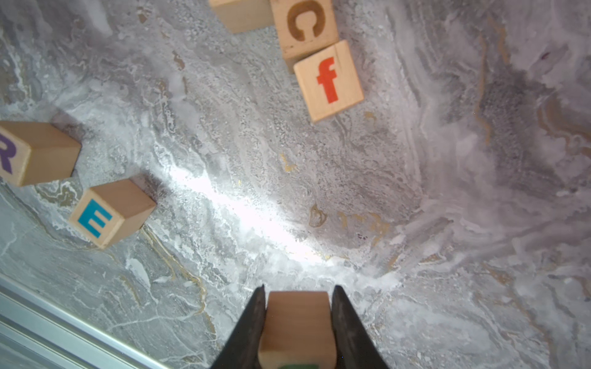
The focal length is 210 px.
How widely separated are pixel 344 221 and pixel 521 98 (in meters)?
0.133

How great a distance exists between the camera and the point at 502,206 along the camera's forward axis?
0.144m

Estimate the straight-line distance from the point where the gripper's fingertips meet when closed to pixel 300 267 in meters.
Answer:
0.069

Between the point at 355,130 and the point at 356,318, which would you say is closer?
the point at 356,318

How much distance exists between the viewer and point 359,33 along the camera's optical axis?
0.130 m

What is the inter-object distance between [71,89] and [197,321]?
19.2 centimetres

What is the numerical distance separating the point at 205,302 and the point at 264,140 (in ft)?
0.447

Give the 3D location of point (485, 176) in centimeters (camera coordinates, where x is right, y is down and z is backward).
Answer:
(12.9, -0.3, -14.1)

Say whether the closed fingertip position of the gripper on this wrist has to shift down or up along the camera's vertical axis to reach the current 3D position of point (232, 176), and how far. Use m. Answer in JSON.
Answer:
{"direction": "up", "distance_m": 0.054}

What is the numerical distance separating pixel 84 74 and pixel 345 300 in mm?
213

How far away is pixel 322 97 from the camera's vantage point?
0.361ft

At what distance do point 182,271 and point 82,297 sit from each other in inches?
3.90

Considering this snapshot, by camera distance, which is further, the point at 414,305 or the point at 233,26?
the point at 414,305

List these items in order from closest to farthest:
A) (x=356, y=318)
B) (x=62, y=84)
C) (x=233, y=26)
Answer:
(x=356, y=318), (x=233, y=26), (x=62, y=84)

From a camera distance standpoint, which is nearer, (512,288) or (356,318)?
(356,318)

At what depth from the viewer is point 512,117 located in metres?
0.133

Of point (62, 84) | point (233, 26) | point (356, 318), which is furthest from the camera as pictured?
point (62, 84)

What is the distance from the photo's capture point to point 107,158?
157 mm

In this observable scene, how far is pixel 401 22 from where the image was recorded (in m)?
0.127

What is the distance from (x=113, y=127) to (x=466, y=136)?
247mm

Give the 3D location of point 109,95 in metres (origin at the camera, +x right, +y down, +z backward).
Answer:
(-0.133, -0.057, -0.147)

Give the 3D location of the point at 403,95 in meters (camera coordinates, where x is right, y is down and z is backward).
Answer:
(0.070, -0.051, -0.135)

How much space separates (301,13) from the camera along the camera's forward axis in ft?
0.338

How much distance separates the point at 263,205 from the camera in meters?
0.155

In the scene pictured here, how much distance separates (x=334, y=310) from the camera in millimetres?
83

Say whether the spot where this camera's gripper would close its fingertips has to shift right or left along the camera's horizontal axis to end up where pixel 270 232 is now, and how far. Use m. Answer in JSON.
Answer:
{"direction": "left", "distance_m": 0.020}

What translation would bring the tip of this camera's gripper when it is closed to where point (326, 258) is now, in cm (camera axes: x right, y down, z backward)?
(2.3, 0.5, -6.5)
